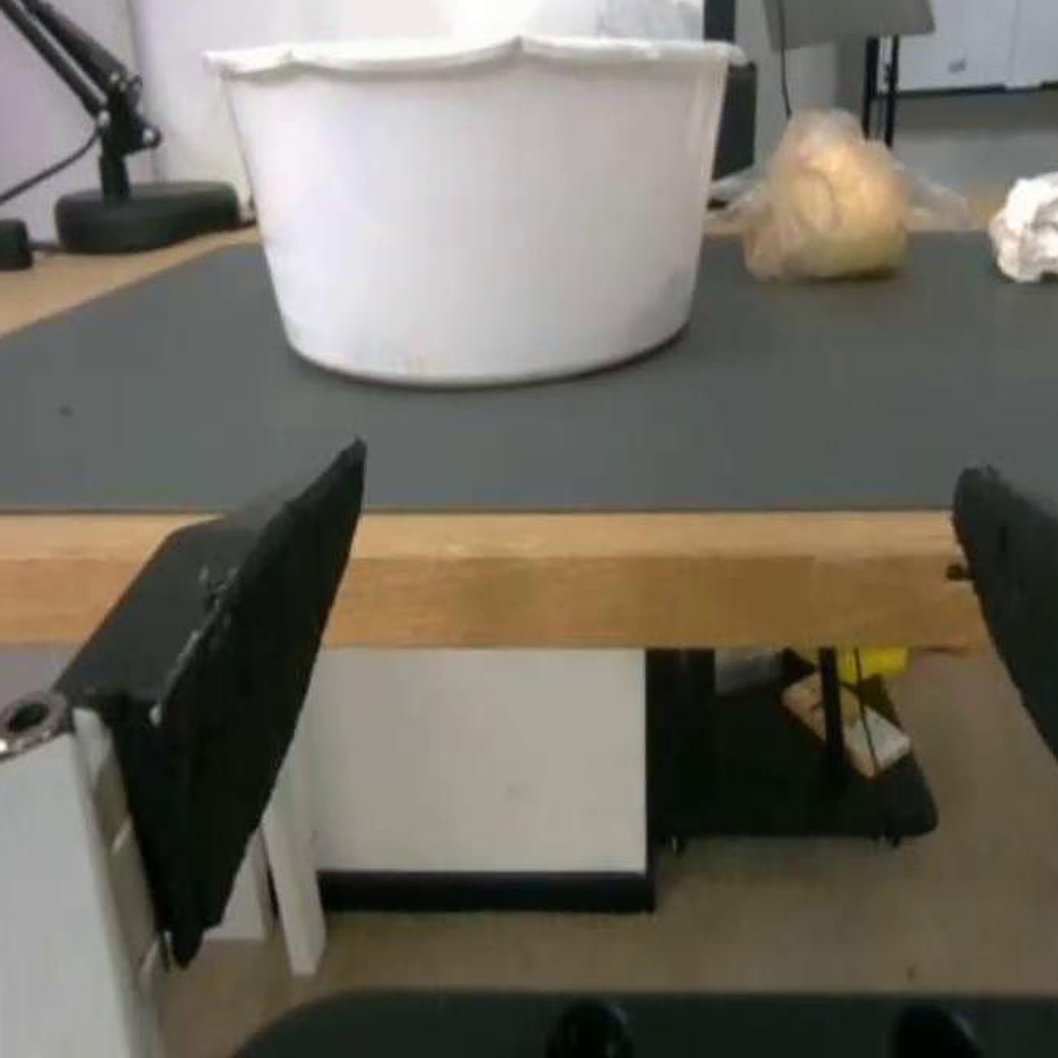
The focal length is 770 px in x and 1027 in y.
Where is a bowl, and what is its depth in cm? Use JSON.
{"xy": [473, 206], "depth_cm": 27.2}
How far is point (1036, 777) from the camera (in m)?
1.31
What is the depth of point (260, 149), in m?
0.29
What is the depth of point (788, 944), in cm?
107.4
